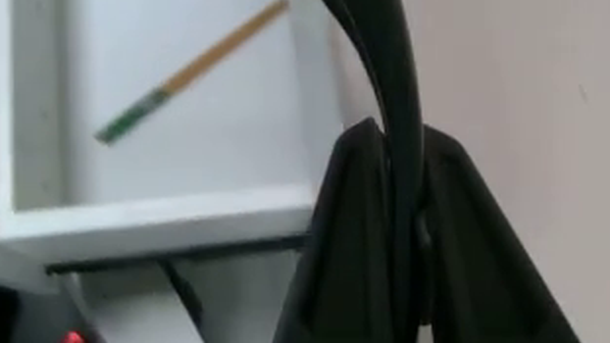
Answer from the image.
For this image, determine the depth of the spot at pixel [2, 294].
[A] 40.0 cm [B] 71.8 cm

B

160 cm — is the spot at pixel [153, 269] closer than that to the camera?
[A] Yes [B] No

A

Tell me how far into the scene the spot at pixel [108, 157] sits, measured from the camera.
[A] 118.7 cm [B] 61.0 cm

B

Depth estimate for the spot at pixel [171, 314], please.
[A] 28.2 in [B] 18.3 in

A

